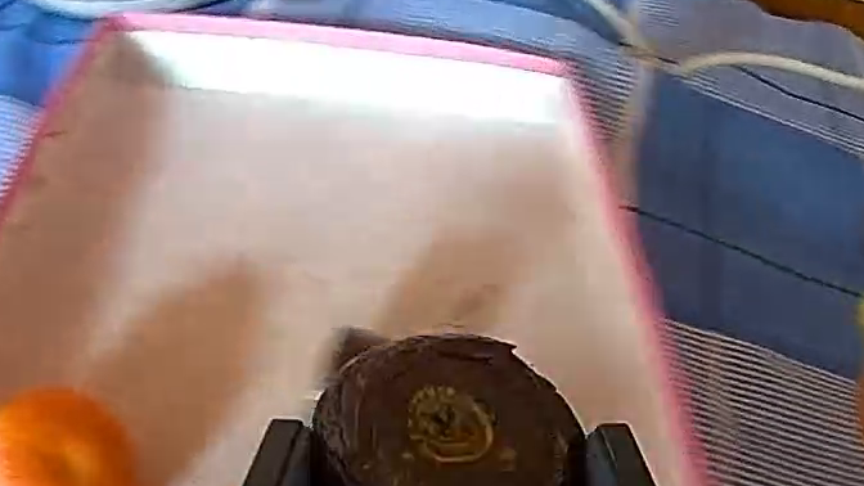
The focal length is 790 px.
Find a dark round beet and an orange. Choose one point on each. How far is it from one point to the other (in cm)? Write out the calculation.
Dark round beet: at (449, 454), depth ~ 11.1 cm
Orange: at (49, 484), depth ~ 14.2 cm
Gap in the image plane ~ 8.4 cm
Depth gap = 14.2 - 11.1 = 3.1 cm
Distance = sqrt(gap in the image plane**2 + depth gap**2) = sqrt(8.4**2 + 3.1**2) = 9.0 cm
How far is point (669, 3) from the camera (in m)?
0.448
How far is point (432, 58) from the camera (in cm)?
30.2
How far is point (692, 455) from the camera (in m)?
0.185
